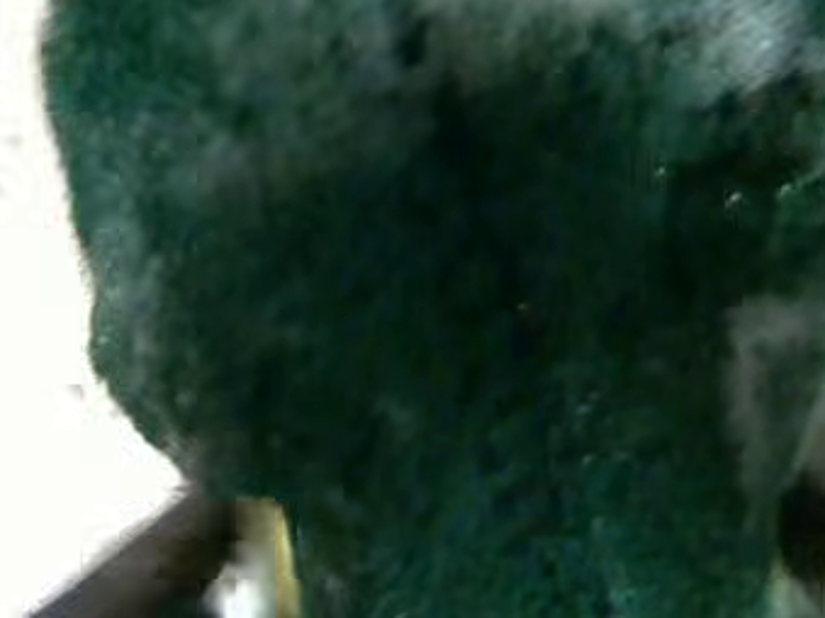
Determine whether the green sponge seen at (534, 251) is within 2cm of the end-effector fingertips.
No

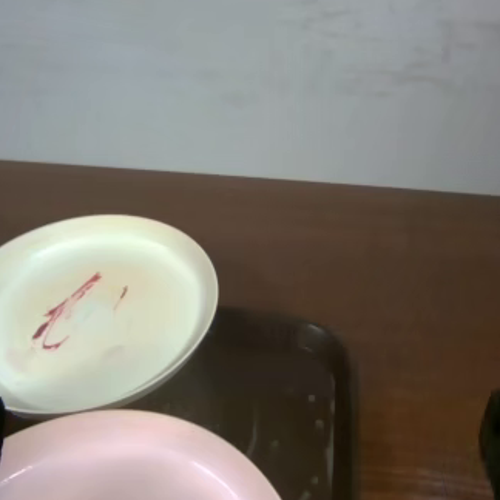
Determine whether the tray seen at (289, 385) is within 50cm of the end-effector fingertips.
Yes

